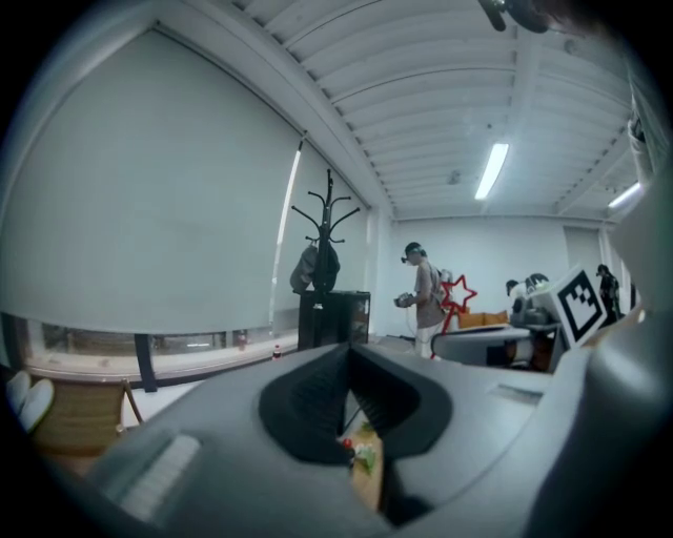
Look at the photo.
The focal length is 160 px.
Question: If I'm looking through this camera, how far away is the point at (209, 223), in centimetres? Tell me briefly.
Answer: Around 74.5cm.

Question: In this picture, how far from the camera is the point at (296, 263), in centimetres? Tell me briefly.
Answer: Around 133.8cm.

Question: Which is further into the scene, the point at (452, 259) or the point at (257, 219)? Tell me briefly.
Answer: Looks like the point at (452, 259).

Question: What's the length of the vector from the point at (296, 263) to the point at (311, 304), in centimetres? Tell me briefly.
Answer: 46.5cm or so.

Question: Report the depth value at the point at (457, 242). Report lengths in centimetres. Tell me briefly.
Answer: 278.9cm.

